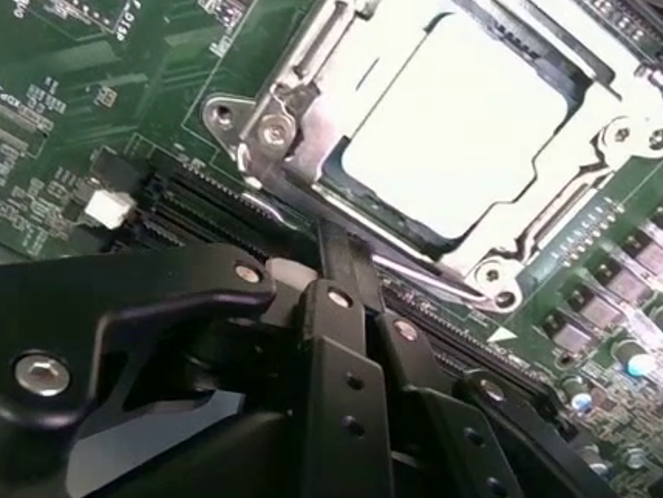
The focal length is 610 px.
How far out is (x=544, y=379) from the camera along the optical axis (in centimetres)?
19.6

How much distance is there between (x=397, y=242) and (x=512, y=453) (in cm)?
7.1

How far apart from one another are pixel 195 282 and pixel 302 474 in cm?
4.2

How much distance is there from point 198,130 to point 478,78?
0.222 ft

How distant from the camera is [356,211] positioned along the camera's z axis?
0.527 ft

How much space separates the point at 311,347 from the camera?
97 mm

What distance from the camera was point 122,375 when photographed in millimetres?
91

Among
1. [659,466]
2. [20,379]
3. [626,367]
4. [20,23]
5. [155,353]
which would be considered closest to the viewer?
[20,379]

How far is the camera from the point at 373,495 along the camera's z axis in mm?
71

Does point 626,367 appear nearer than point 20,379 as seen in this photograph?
No

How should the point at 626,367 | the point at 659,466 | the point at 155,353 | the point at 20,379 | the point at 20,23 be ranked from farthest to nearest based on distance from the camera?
the point at 659,466
the point at 626,367
the point at 20,23
the point at 155,353
the point at 20,379

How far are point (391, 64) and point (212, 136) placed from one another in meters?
0.047

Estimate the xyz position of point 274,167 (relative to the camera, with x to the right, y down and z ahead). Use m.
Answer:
(-0.015, -0.020, 0.155)

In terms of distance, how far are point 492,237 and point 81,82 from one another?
0.363 ft

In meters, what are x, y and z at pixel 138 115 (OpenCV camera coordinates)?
(-0.048, -0.033, 0.150)

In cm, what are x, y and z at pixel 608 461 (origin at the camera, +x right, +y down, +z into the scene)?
(9.6, 7.4, 21.5)

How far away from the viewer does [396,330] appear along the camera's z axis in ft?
0.413

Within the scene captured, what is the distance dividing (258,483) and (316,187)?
0.309 feet

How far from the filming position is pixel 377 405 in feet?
0.294

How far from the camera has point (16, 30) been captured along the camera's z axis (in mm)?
139

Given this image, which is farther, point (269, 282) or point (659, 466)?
point (659, 466)

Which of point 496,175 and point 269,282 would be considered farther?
point 496,175

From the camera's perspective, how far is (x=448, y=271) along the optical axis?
0.168 metres
